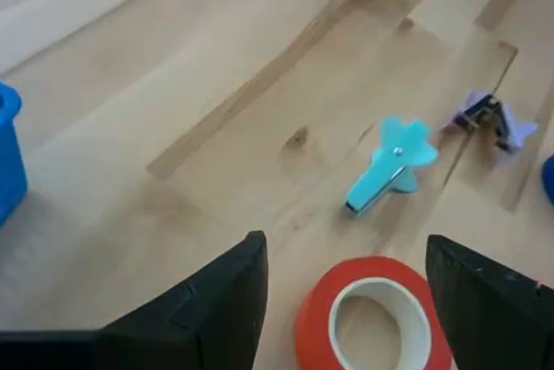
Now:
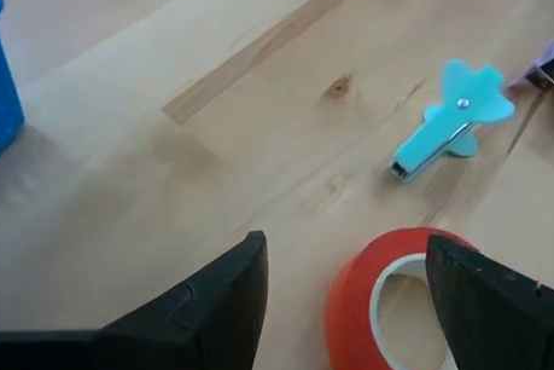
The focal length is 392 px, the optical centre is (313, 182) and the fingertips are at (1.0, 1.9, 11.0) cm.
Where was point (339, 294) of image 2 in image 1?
[304, 315]
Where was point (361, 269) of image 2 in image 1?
[321, 293]
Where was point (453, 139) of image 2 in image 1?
[394, 179]
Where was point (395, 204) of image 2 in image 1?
[349, 237]
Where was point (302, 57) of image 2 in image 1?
[265, 114]
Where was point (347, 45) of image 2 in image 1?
[303, 100]
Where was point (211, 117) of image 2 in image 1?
[190, 172]
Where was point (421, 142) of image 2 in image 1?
[369, 182]
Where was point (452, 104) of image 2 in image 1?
[389, 152]
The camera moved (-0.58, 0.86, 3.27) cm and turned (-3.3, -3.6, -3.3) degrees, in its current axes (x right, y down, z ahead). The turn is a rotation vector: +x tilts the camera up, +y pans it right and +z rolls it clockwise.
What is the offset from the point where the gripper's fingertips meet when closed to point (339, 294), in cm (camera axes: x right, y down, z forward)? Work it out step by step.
Same point in image 1: (304, 315)
Lens distortion: small
Without the rotation = (304, 315) rotated by (3.3, 3.6, 3.3) degrees = (322, 290)
Parallax in x = 322 - 339 = -17 px
Pixels from centre = 322 - 313 = 9 px
Depth = (focal length * move right - pixels from centre * move ahead) / parallax = (392 * (-0.58) - 9 * 3.27) / (-17) = (-227.36 - 29.43) / (-17) = -256.79 / (-17) = 15.1 cm
Right of the camera = (x - centre x) * depth / focal length = (339 - 313) * 15.1 / 392 = 1.0 cm
Down from the camera = (y - centre y) * depth / focal length = (294 - 182) * 15.1 / 392 = 4.3 cm
From the fingertips = (right, down, depth) - fingertips = (1.0, 4.3, 15.1) - (1.0, 1.9, 11.0) = (0.0, 2.4, 4.1) cm
If I closed now, would that point be between the fingertips? no
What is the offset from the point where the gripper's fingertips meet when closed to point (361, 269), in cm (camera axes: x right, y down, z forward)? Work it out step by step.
Same point in image 1: (321, 293)
Lens distortion: small
Without the rotation = (321, 293) rotated by (3.3, 3.6, 3.3) degrees = (340, 270)
Parallax in x = 340 - 361 = -21 px
Pixels from centre = 340 - 313 = 27 px
Depth = (focal length * move right - pixels from centre * move ahead) / parallax = (392 * (-0.58) - 27 * 3.27) / (-21) = (-227.36 - 88.29) / (-21) = -315.65 / (-21) = 15.0 cm
Right of the camera = (x - centre x) * depth / focal length = (361 - 313) * 15.0 / 392 = 1.8 cm
Down from the camera = (y - centre y) * depth / focal length = (269 - 182) * 15.0 / 392 = 3.3 cm
From the fingertips = (right, down, depth) - fingertips = (1.8, 3.3, 15.0) - (1.0, 1.9, 11.0) = (0.8, 1.4, 4.0) cm
If I closed now, would that point be between the fingertips? no
